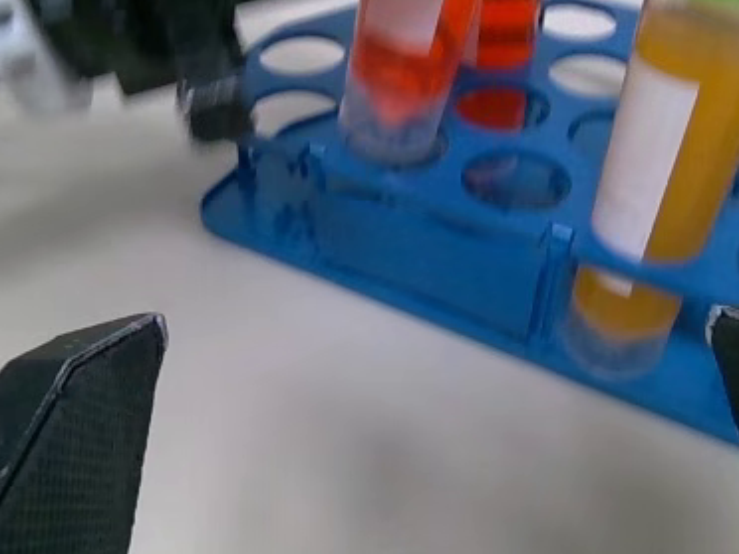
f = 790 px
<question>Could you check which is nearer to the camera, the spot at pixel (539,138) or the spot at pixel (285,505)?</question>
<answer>the spot at pixel (285,505)</answer>
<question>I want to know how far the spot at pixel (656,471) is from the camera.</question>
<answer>189 mm</answer>
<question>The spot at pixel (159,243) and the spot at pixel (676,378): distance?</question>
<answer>158 mm</answer>
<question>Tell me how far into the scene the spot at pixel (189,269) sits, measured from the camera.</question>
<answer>242 mm</answer>
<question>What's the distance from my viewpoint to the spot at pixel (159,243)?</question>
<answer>250 mm</answer>
